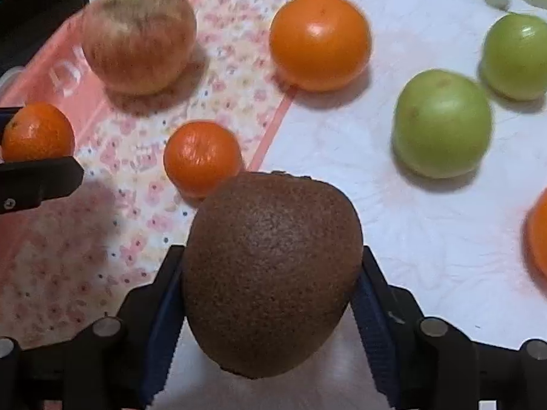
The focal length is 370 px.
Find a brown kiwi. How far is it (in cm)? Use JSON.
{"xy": [273, 253], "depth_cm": 9.0}
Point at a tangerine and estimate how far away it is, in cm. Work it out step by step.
Location: (320, 43)
Edges: (269, 41), (371, 41)
Span in the image = 371 - 269 = 102 px
Real span ≈ 5.4 cm
Distance = focal length × real span / span in the image = 370 × 5.4 / 102 = 19.6 cm
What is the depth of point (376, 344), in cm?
8.0
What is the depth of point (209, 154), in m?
0.165
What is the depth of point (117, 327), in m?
0.073
